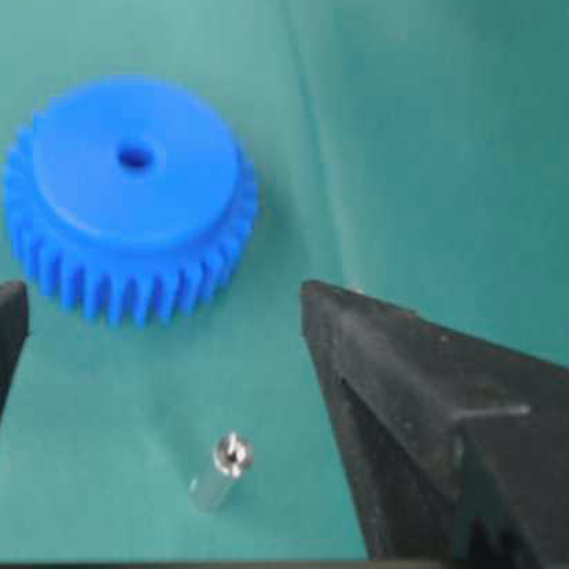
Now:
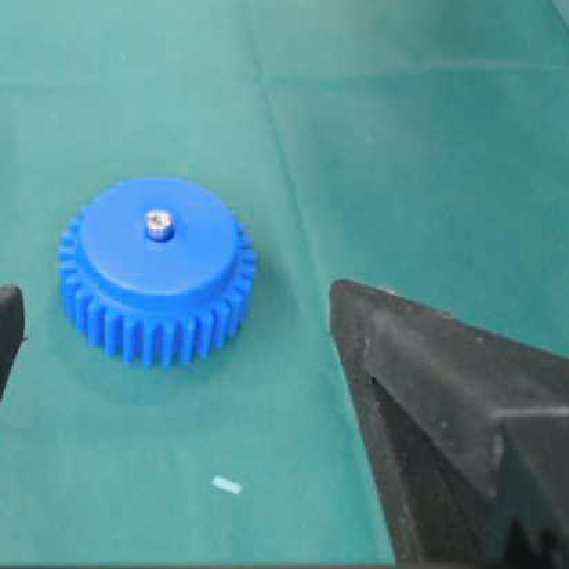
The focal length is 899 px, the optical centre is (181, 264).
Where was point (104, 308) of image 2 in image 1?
[60, 255]
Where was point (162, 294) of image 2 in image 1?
[136, 244]
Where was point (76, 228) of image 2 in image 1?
[26, 145]
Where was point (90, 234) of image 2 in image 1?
[44, 156]
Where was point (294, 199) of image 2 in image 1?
[308, 110]
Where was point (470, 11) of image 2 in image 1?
out of view
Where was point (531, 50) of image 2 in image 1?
out of view
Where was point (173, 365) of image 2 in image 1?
[148, 324]
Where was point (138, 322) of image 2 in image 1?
[105, 276]
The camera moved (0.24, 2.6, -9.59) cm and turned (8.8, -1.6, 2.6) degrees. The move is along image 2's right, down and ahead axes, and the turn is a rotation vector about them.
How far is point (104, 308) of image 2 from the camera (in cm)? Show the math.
In image 1: (60, 255)
Lens distortion: small
Without the rotation = (60, 255) rotated by (-8.8, 1.6, -2.6) degrees = (87, 399)
Shift in y = 399 - 308 = 91 px
Pixels from centre = 399 - 264 = 135 px
Depth = (focal length * move down - pixels from centre * move ahead) / shift = (899 * 2.6 - 135 * (-9.59)) / 91 = (2337.4 - (-1294.65)) / 91 = 3632.05 / 91 = 39.9 cm
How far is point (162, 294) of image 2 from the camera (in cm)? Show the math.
In image 1: (136, 244)
Lens distortion: small
Without the rotation = (136, 244) rotated by (-8.8, 1.6, -2.6) degrees = (163, 384)
Shift in y = 384 - 294 = 90 px
Pixels from centre = 384 - 264 = 120 px
Depth = (focal length * move down - pixels from centre * move ahead) / shift = (899 * 2.6 - 120 * (-9.59)) / 90 = (2337.4 - (-1150.8)) / 90 = 3488.2 / 90 = 38.8 cm
